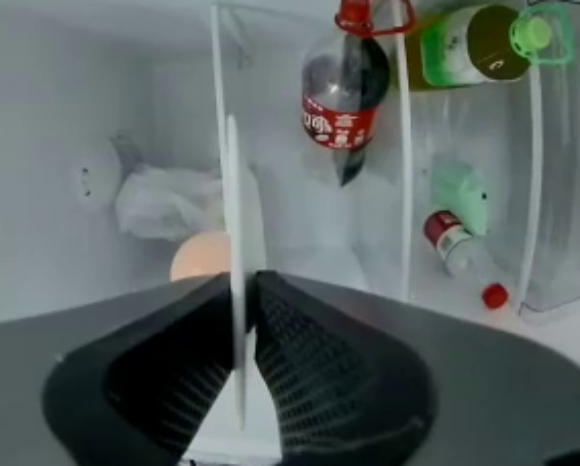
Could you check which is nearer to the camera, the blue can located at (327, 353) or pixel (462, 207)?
I can't spot any blue can.

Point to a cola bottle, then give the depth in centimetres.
(342, 105), 32 centimetres

